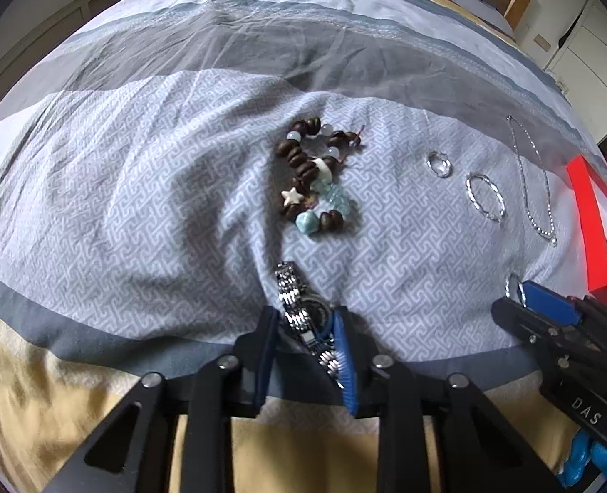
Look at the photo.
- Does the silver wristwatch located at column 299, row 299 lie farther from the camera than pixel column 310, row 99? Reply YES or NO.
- NO.
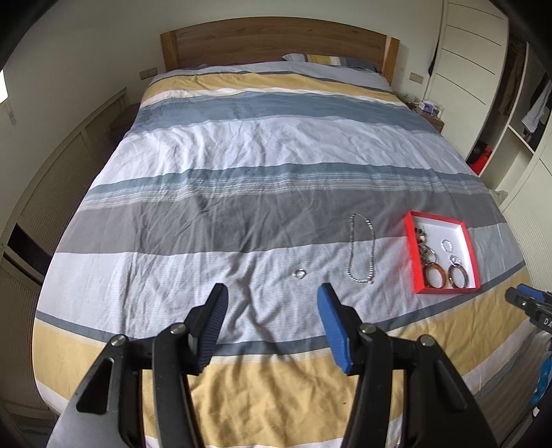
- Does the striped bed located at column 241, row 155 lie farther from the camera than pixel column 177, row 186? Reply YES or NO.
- YES.
